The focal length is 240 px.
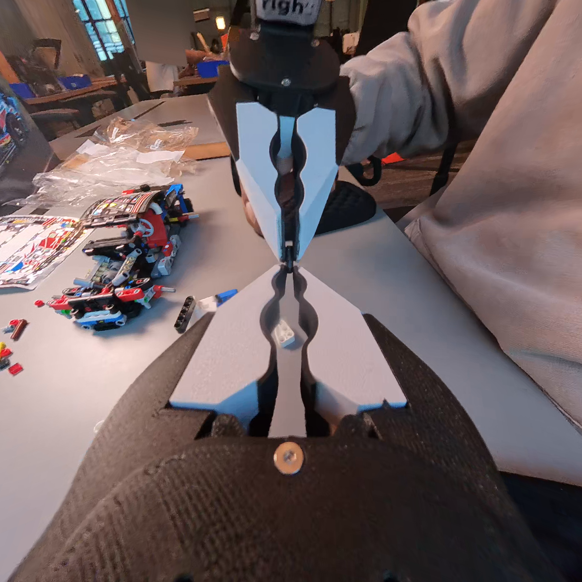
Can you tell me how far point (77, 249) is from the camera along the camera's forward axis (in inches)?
13.94

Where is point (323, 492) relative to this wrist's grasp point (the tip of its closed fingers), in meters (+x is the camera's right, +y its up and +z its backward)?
(0.006, -0.052, 0.107)

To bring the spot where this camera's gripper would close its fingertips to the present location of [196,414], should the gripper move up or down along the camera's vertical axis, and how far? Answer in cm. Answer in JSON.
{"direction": "down", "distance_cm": 4.6}

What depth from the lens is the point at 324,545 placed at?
4.0cm

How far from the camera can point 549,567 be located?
0.041 metres

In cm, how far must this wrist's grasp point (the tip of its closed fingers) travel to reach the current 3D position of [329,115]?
10.2

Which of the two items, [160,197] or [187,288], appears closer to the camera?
[187,288]

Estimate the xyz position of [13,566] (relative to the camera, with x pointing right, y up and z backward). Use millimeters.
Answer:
(-147, -146, -129)

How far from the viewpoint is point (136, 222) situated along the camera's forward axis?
0.881 ft

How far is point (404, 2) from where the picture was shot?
815mm

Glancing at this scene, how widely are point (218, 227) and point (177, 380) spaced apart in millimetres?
332

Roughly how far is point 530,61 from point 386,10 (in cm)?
114.2

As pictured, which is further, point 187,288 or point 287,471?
point 187,288

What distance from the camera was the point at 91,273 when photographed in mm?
250

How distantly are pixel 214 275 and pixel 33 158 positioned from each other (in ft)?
1.800

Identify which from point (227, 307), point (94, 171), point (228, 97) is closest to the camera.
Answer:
point (227, 307)

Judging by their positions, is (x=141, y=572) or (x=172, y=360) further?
(x=172, y=360)

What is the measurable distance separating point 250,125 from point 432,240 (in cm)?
22.0

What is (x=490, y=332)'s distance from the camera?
20.7 cm

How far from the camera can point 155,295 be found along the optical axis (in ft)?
0.859

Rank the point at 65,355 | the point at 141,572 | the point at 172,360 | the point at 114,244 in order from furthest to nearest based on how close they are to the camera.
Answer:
the point at 114,244
the point at 65,355
the point at 172,360
the point at 141,572

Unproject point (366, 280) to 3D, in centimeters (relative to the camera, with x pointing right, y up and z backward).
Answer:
(8.1, 1.1, -26.4)

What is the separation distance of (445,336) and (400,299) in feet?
0.164

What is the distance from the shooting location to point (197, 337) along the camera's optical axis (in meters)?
0.085

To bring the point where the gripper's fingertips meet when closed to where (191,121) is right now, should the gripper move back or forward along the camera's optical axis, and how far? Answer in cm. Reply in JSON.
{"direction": "forward", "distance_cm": 66.0}

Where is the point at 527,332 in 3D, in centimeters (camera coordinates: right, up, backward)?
(16.0, -2.8, -16.5)
